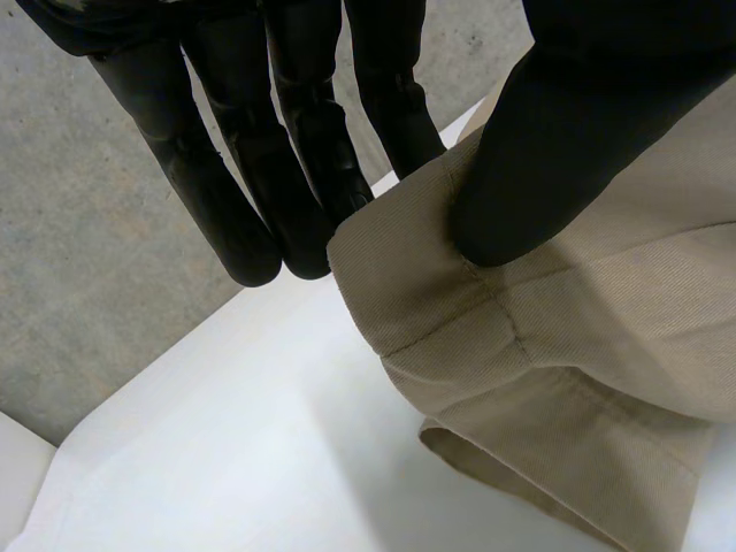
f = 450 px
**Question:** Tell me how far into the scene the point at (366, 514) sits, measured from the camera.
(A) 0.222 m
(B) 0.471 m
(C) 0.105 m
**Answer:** (A) 0.222 m

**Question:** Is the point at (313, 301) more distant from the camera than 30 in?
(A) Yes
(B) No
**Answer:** (B) No

